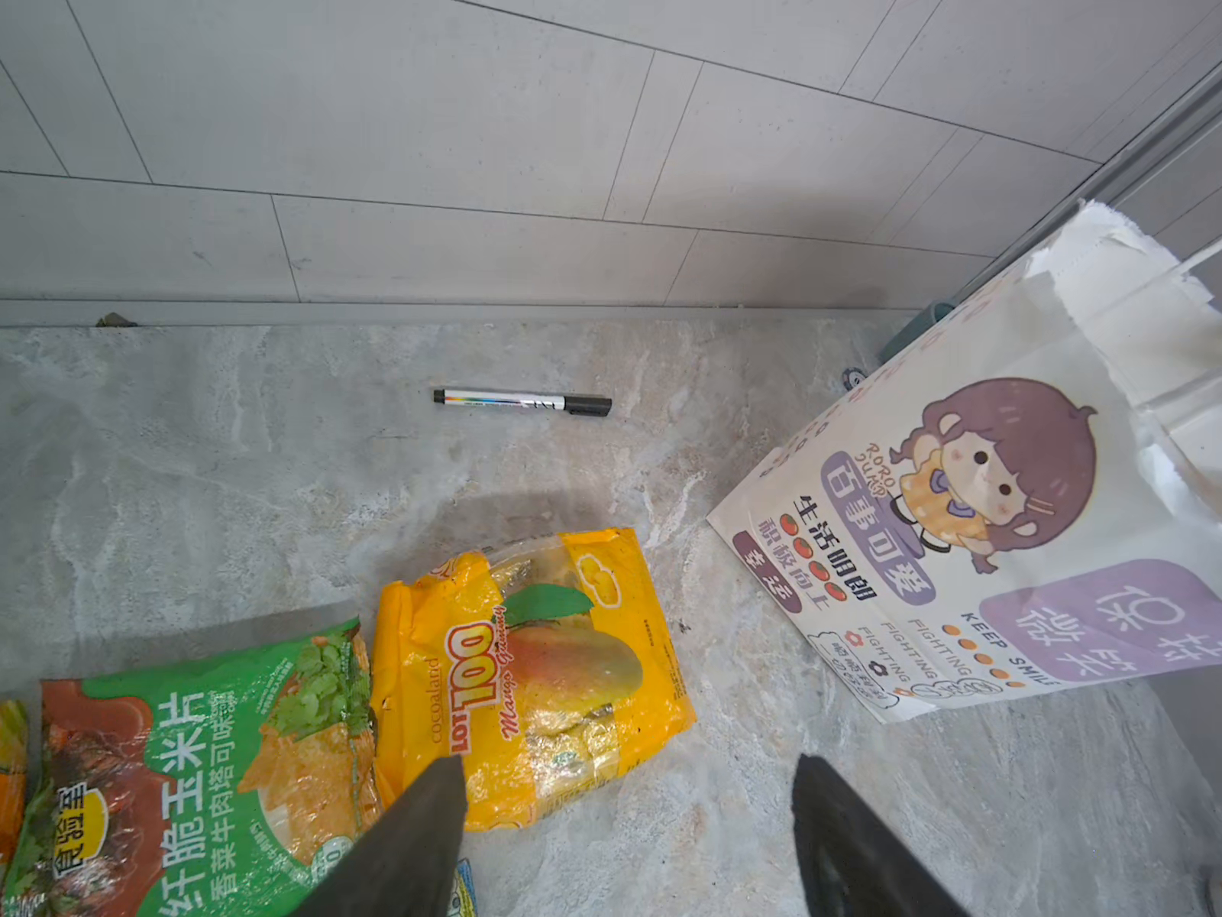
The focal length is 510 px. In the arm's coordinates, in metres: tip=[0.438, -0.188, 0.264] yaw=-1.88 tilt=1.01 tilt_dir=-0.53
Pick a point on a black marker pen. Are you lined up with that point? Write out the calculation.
Black marker pen: pixel (521, 402)
Where the gripper would land if lowered straight down: (492, 790)
Offset right in the image ≈ -0.004 m
Offset up in the image ≈ 0.253 m
Image right, in the arm's axes = (cos(yaw), sin(yaw)) = (cos(-1.88), sin(-1.88)) = (-0.304, -0.953)
Image up, in the arm's axes = (-sin(yaw), cos(yaw)) = (0.953, -0.304)
Move = offset right × image right + offset up × image up = -0.004 × (-0.304, -0.953) + 0.253 × (0.953, -0.304) = (0.242, -0.073) m
New position = tip + move = (0.438, -0.188) + (0.242, -0.073) = (0.680, -0.261) m
Distance to move = √(0.242² + (-0.073)²) = 0.253 m
Lined up (within 0.02 m)? 0.253 ≥ 0.02, so no
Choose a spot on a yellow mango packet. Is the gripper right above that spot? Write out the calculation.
Yellow mango packet: pixel (540, 675)
Where the gripper would land if lowered straight down: (492, 790)
Offset right in the image ≈ 0.017 m
Offset up in the image ≈ 0.051 m
Image right, in the arm's axes = (cos(yaw), sin(yaw)) = (cos(-1.88), sin(-1.88)) = (-0.304, -0.953)
Image up, in the arm's axes = (-sin(yaw), cos(yaw)) = (0.953, -0.304)
Move = offset right × image right + offset up × image up = 0.017 × (-0.304, -0.953) + 0.051 × (0.953, -0.304) = (0.043, -0.032) m
New position = tip + move = (0.438, -0.188) + (0.043, -0.032) = (0.481, -0.220) m
Distance to move = √(0.043² + (-0.032)²) = 0.054 m
Lined up (within 0.02 m)? 0.054 ≥ 0.02, so no
